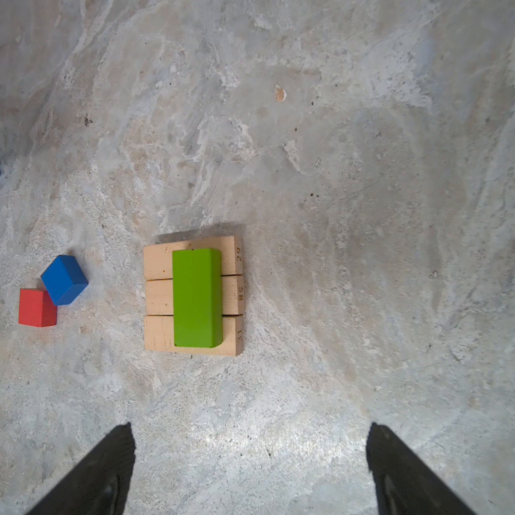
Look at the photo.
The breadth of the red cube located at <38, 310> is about 3.3 centimeters.
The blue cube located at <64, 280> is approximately 3.3 centimeters in width.
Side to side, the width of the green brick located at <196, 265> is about 3.3 centimeters.
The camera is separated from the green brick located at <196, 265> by 18.7 centimeters.
